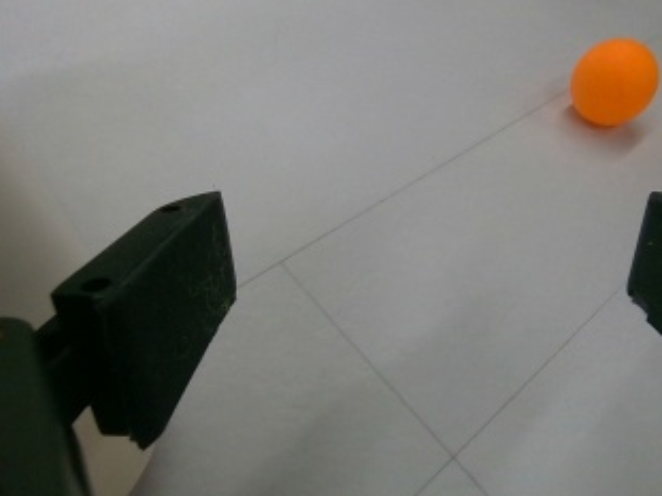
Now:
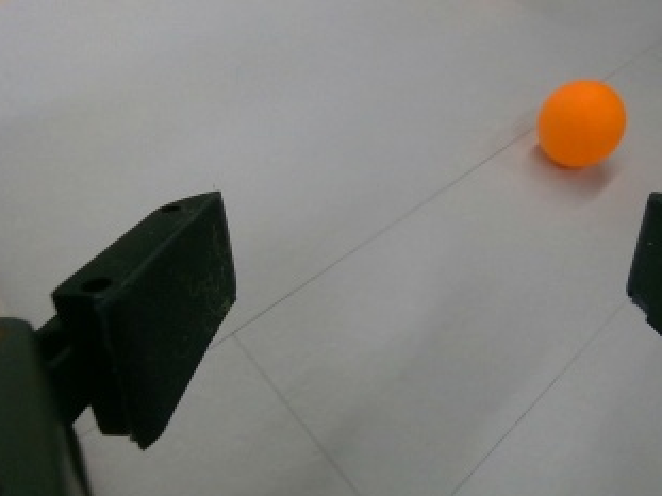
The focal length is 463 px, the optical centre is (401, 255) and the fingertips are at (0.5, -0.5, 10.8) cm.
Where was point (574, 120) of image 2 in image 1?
[608, 78]
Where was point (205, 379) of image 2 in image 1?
[256, 302]
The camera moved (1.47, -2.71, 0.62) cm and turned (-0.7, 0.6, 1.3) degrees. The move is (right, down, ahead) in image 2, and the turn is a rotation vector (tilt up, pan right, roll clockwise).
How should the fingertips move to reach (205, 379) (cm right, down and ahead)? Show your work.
Match in image 1: (256, 302)
Lens distortion: small
Without the rotation = (256, 302) rotated by (0.7, -0.6, -1.3) degrees = (252, 300)
Parallax in y = 300 − 379 = -79 px
Pixels from centre = 300 − 255 = 45 px
Depth = (focal length × move down − pixels from centre × move ahead) ÷ parallax = (463 × (-2.71) − 45 × 0.62) ÷ (-79) = (-1254.73 − 27.9) ÷ (-79) = -1282.63 ÷ (-79) = 16.2 cm
Right of the camera = (x − centre x) × depth ÷ focal length = (205 − 401) × 16.2 ÷ 463 = -6.9 cm
Down from the camera = (y − centre y) × depth ÷ focal length = (379 − 255) × 16.2 ÷ 463 = 4.3 cm
Offset = (right, down, depth) − fingertips = (-6.9, 4.3, 16.2) − (0.5, -0.5, 10.8) = (-7.4, 4.8, 5.4) cm
Is that point where the fingertips would close? no
